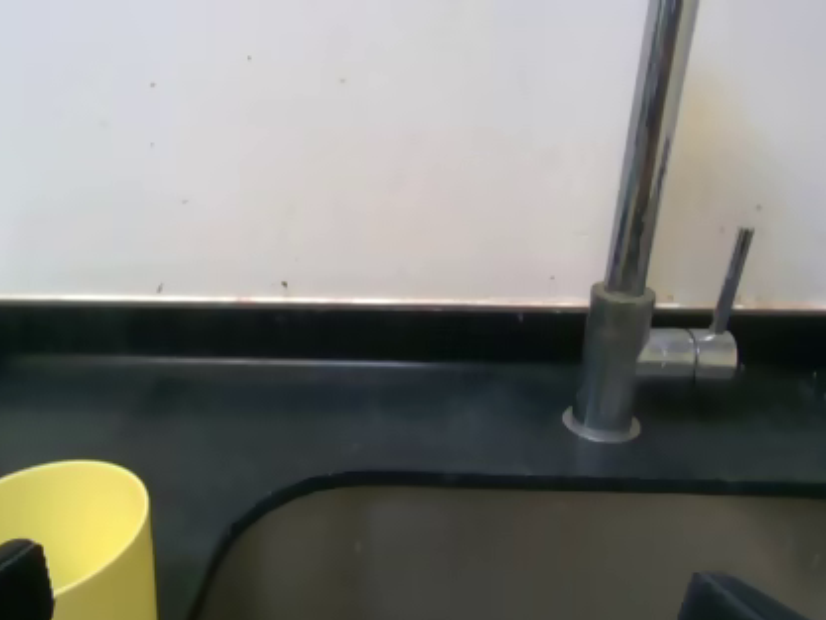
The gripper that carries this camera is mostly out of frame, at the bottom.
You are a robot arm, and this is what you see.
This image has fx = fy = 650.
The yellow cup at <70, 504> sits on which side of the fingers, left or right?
Left.
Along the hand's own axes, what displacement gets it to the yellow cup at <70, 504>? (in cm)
Left 12.6 cm / down 10.4 cm / forward 13.9 cm.
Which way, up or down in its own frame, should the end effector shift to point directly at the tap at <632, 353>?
Down.
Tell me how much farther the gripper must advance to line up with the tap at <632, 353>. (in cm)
27.5 cm.
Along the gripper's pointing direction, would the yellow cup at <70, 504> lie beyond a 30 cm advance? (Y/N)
N.
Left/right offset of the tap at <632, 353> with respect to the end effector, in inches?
Right 6.1 in.
